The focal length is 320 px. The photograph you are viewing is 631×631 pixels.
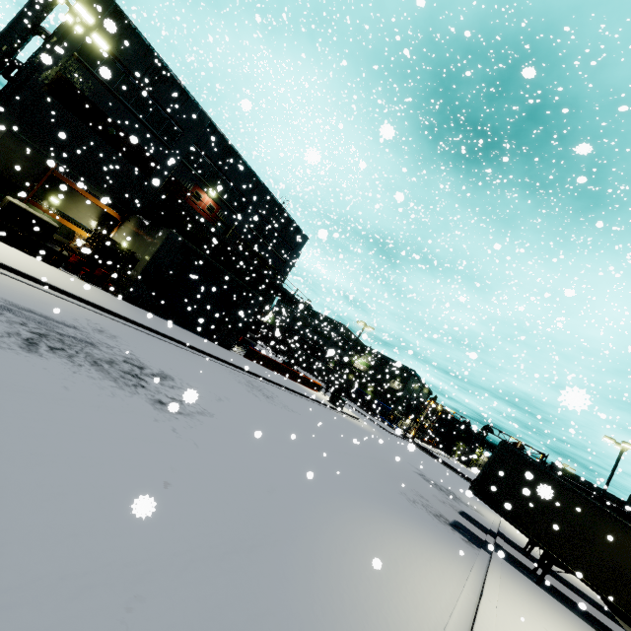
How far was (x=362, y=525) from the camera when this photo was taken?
848 centimetres

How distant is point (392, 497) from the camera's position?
13094 mm

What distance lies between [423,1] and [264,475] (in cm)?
1010

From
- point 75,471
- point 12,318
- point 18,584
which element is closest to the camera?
point 18,584

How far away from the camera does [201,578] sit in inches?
154

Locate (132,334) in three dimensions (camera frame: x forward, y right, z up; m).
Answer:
(13.17, -7.64, -0.80)

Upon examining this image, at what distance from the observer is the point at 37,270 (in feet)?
41.9

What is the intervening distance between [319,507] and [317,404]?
20.3 m

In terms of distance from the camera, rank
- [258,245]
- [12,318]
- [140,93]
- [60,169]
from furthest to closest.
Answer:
[258,245]
[140,93]
[60,169]
[12,318]

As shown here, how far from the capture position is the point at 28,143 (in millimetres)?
18938

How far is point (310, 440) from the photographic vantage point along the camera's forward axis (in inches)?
551

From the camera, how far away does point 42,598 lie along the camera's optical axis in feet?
9.07

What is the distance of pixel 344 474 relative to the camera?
1205cm

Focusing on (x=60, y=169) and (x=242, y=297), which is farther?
(x=242, y=297)

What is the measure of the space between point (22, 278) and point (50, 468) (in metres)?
10.4

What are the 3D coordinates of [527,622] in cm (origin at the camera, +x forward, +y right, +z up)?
(808, 544, -786)

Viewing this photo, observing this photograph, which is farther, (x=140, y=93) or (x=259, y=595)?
(x=140, y=93)

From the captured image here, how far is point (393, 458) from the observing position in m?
24.0

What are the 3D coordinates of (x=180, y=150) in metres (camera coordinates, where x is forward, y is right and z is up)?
(24.73, -10.55, 12.95)

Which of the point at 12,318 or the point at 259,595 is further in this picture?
the point at 12,318

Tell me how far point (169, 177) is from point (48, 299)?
57.6ft

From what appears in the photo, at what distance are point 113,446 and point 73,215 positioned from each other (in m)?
22.8

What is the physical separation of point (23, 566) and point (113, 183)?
25779 millimetres
